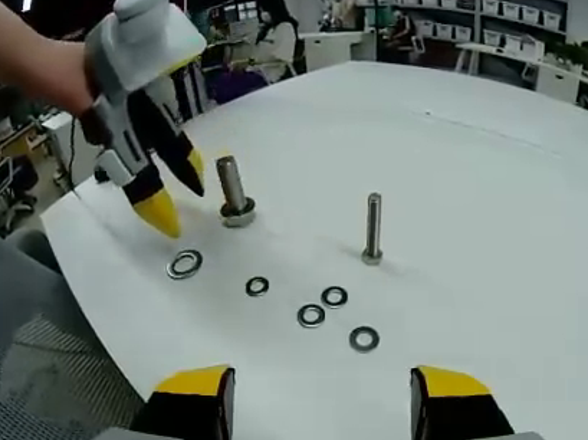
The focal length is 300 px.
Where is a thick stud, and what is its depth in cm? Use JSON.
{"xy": [233, 194], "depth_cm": 27.9}
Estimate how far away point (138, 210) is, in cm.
22.1
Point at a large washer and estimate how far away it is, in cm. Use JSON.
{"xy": [186, 265], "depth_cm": 26.0}
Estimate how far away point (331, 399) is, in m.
0.160
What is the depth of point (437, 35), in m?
3.802
